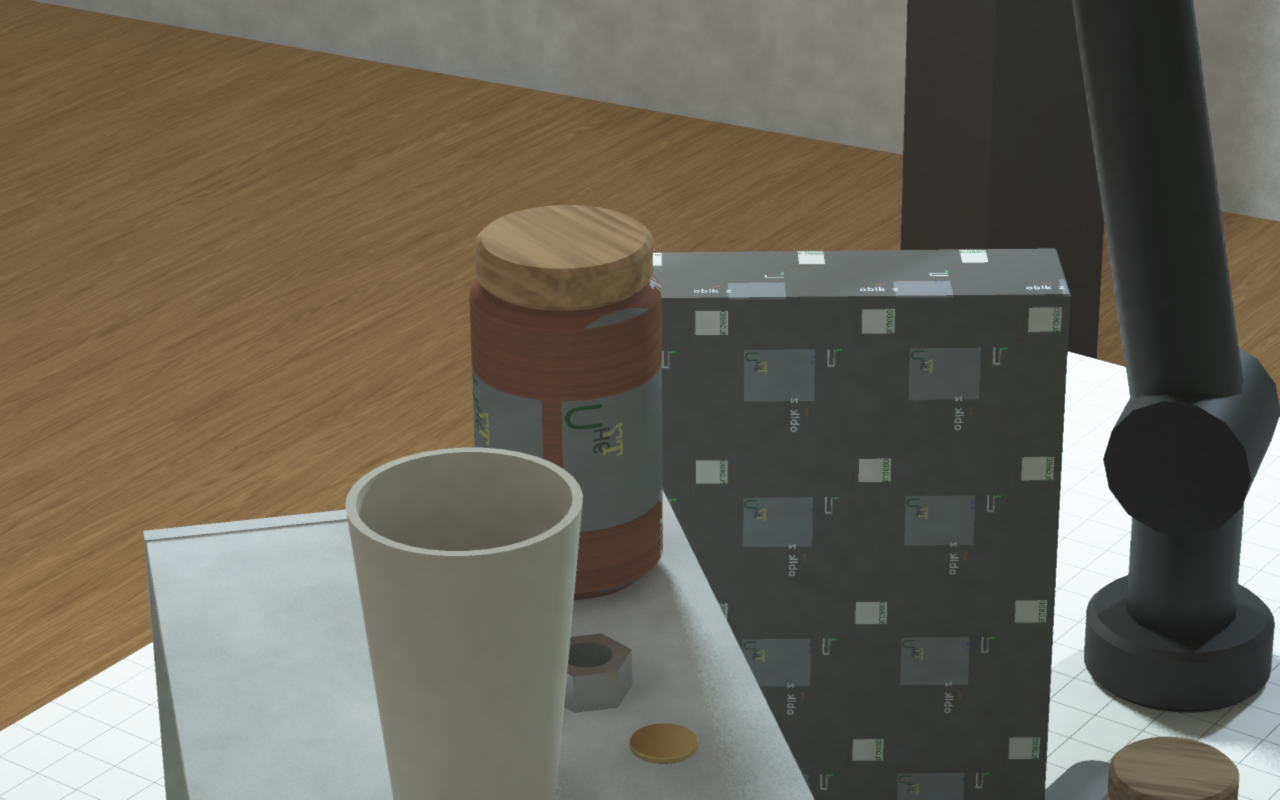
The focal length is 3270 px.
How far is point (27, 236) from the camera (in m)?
4.430
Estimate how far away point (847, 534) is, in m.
1.457
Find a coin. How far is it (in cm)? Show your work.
Position in the image: (663, 743)
Opposite edges: (630, 743), (697, 743)
Apparent size = 697 − 630 = 67 px
Physical size ≈ 2.1 cm
Distance from the camera = focal length × physical size / apparent size = 3270 × 2.1 / 67 = 102.5 cm
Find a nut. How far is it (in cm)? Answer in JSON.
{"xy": [597, 673], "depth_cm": 105.3}
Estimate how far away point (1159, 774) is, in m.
1.393
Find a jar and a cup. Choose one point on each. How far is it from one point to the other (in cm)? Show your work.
Jar: at (576, 372), depth ≈ 108.2 cm
Cup: at (468, 618), depth ≈ 93.7 cm
Difference in the image plane ≈ 7.7 cm
Depth difference = 108.2 − 93.7 = 14.5 cm
Total distance = √(difference in the image plane² + depth difference²) = √(7.7² + 14.5²) = 16.4 cm
